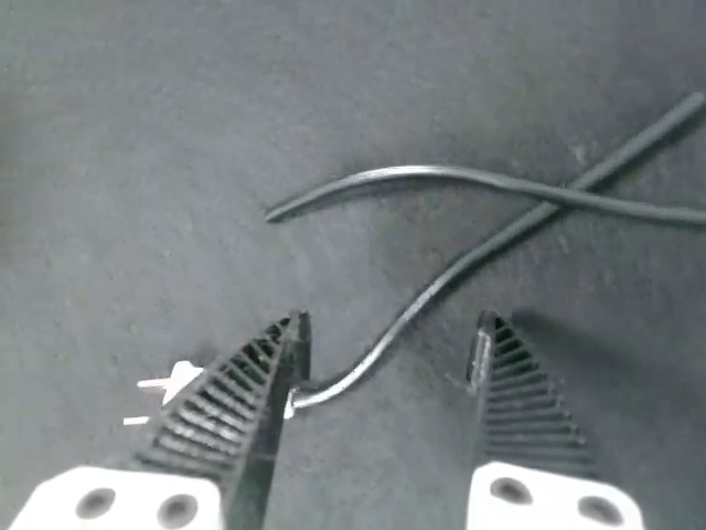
The distance from the camera to the spot at pixel x=654, y=24 is 0.110 m.
Ranking the spot at pixel x=186, y=105 and the spot at pixel x=601, y=28 by depth, the farther comes out as the spot at pixel x=186, y=105.
Between the spot at pixel x=654, y=24 and the spot at pixel x=507, y=135, the distance is 0.038 m.
The distance from the spot at pixel x=581, y=255 to the spot at pixel x=601, y=28 is 0.052 m.
Comparing the spot at pixel x=501, y=369 with the spot at pixel x=507, y=135, the object at greater depth is the spot at pixel x=507, y=135.
Relative to the camera, the spot at pixel x=456, y=241 sits at a depth of 0.129 m.
